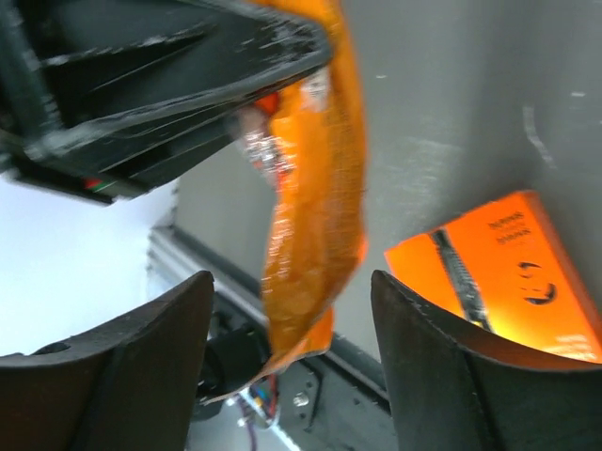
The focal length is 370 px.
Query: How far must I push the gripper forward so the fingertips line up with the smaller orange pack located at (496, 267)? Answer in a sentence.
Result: Along the gripper's pointing direction, the smaller orange pack located at (496, 267) lies ahead of the fingertips by 4.1 cm.
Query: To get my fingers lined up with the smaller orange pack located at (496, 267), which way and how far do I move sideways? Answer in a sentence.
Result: To line the gripper up with the smaller orange pack located at (496, 267), it needs to move 11.9 cm right.
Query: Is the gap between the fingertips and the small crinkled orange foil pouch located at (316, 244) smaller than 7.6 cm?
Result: Yep
